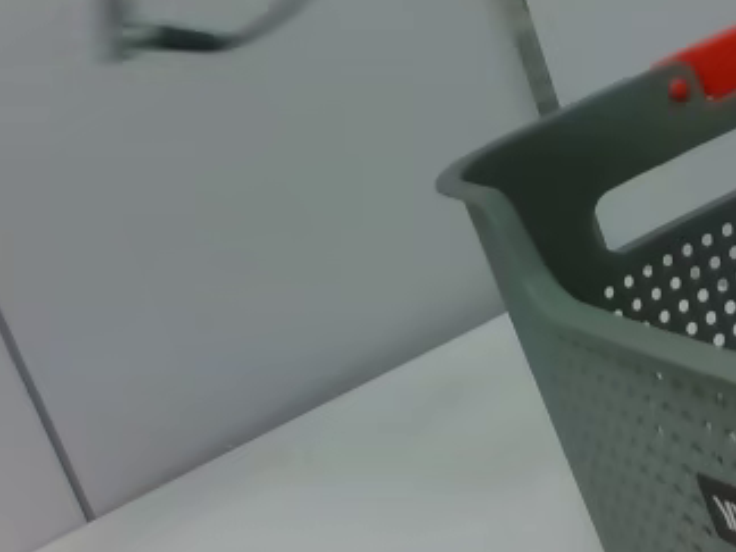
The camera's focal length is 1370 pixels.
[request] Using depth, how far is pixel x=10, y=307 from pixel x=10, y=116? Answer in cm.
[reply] Roughly 11.7 centimetres
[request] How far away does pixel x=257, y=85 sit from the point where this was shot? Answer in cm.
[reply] Roughly 87.3 centimetres
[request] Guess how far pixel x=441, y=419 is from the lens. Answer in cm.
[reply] Roughly 81.1 centimetres
